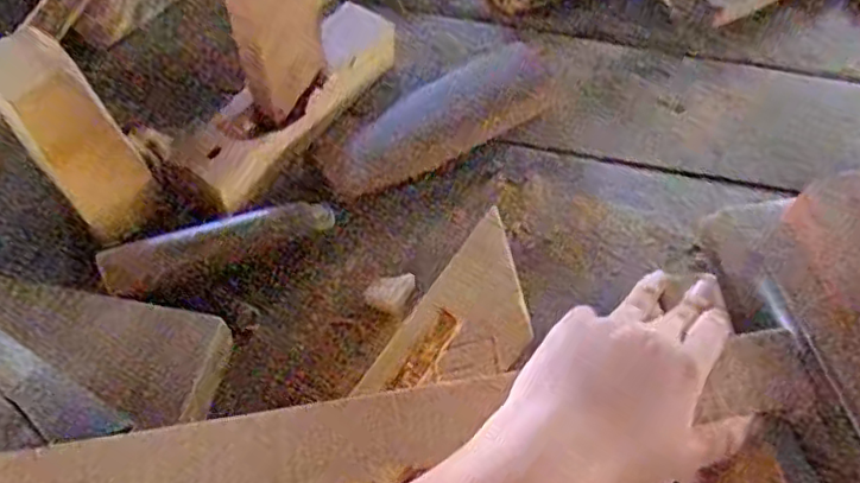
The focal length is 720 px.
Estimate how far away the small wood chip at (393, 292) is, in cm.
44.1
